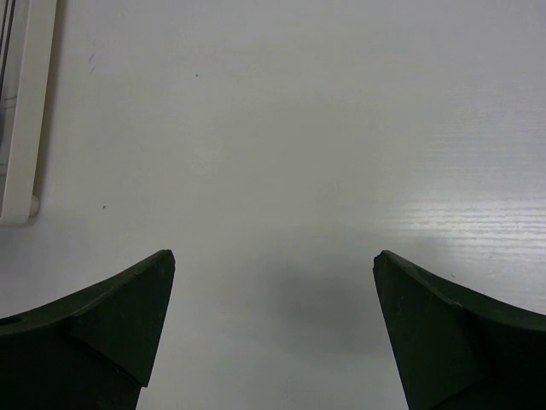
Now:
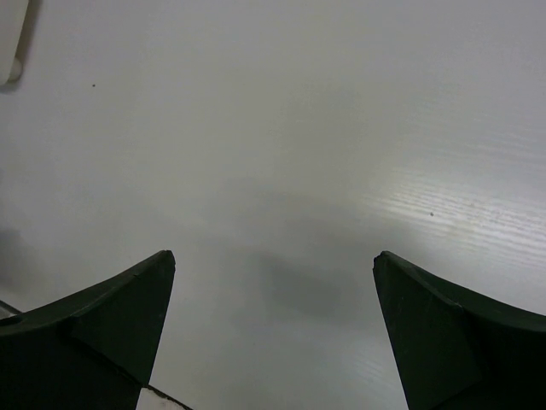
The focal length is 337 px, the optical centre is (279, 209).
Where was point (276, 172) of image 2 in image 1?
[287, 261]
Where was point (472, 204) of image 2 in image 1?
[488, 258]
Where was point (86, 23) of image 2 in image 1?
[89, 153]
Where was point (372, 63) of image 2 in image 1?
[354, 140]
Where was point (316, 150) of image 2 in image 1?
[320, 232]
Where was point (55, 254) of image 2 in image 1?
hidden
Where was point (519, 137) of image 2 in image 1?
[516, 184]
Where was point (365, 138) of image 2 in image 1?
[365, 212]
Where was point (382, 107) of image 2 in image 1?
[374, 179]
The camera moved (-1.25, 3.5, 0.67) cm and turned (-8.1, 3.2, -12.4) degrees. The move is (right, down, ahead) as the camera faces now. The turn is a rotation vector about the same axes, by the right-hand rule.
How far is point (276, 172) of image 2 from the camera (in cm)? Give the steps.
Same point in image 1: (287, 261)
Lens distortion: small
With the camera's turn undone = (287, 261) rotated by (8.1, -3.2, 12.4) degrees = (262, 212)
Disparity in y = 212 - 172 = 40 px
Pixels from centre = 212 - 209 = 3 px
Depth = (focal length * move down - pixels from centre * move ahead) / disparity = (337 * 3.5 - 3 * 0.67) / 40 = (1179.5 - 2.01) / 40 = 1177.49 / 40 = 29.4 cm
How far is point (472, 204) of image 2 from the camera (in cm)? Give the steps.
Same point in image 1: (488, 258)
Lens distortion: small
With the camera's turn undone = (488, 258) rotated by (8.1, -3.2, 12.4) degrees = (450, 249)
Disparity in y = 249 - 204 = 45 px
Pixels from centre = 249 - 209 = 40 px
Depth = (focal length * move down - pixels from centre * move ahead) / disparity = (337 * 3.5 - 40 * 0.67) / 45 = (1179.5 - 26.8) / 45 = 1152.7 / 45 = 25.6 cm
